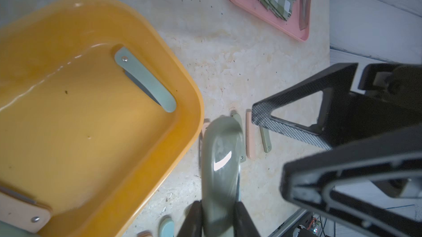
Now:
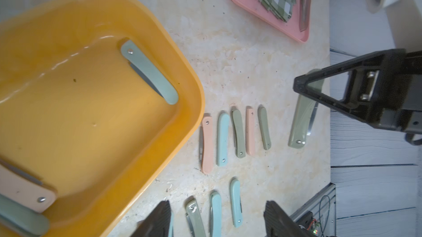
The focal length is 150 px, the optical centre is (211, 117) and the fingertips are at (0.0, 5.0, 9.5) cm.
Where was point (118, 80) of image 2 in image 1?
[113, 89]
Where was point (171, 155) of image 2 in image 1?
[171, 168]
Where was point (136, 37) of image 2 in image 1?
[130, 43]
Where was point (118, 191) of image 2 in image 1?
[117, 206]
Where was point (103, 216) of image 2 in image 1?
[102, 233]
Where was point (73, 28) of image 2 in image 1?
[61, 38]
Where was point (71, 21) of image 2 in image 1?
[59, 32]
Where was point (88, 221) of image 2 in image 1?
out of view
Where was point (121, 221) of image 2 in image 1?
[122, 236]
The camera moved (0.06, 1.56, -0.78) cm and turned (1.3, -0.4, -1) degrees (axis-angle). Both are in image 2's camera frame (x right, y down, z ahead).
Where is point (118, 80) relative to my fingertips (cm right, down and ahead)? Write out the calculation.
Match in image 1: (113, 89)
Lens distortion: small, but non-square pixels can throw off triangulation
Depth: about 20.1 cm
Right of the camera: about -12.5 cm
Down from the camera: about -4.7 cm
Offset = (right, down, depth) - fingertips = (-12.5, -4.7, 20.1) - (0.0, 5.0, 9.5) = (-12.5, -9.7, 10.6) cm
Would the fingertips close on that exact spot? no
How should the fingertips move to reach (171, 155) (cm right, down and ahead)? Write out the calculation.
Match in image 1: (171, 168)
Lens distortion: small
Without the rotation = (171, 168) rotated by (-1.3, 0.4, 1) degrees = (171, 171)
Shift in y = 171 - 155 = 16 px
Pixels from centre = 171 - 117 = 54 px
Depth = (focal length * move down - pixels from centre * move ahead) / shift = (150 * 1.56 - 54 * (-0.78)) / 16 = (234 - (-42.12)) / 16 = 276.12 / 16 = 17.3 cm
Right of the camera: about -4.6 cm
Down from the camera: about 4.0 cm
Offset = (right, down, depth) - fingertips = (-4.6, 4.0, 17.3) - (0.0, 5.0, 9.5) = (-4.6, -1.0, 7.8) cm
Would the fingertips close on that exact spot? no
